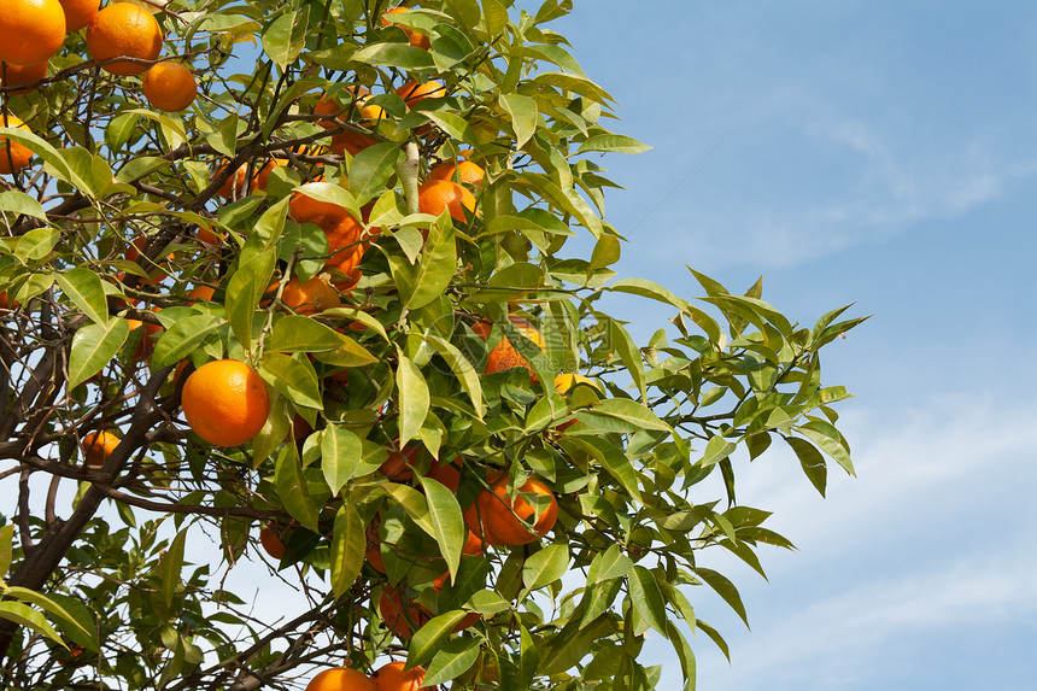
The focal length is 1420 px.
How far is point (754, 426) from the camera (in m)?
1.42
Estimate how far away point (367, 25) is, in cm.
149.8
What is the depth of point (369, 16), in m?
1.49
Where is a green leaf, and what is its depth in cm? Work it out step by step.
Location: (249, 288)
Endpoints: (238, 341), (258, 236)
Size in pixels = √((258 - 238)² + (341 - 236)²) = 107 px
Physical size ≈ 9.0 cm
Depth = focal length · physical size / size in pixels = 1420 · 9.0 / 107 = 119.4 cm
